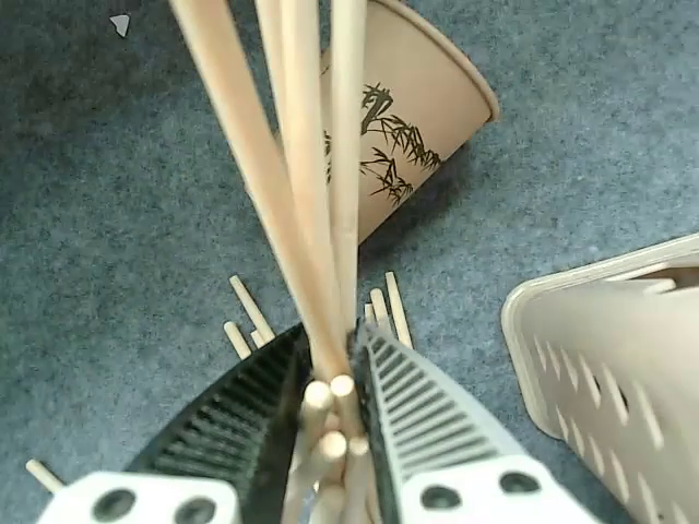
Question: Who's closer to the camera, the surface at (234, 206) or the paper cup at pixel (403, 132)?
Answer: The paper cup at pixel (403, 132)

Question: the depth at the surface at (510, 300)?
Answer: 22.6 centimetres

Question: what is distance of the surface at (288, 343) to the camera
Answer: 12.3 centimetres

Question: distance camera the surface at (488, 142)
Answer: 23.3 centimetres

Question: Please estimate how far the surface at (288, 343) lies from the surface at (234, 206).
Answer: 13.8 centimetres

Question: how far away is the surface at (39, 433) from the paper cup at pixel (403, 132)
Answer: 23.3 centimetres

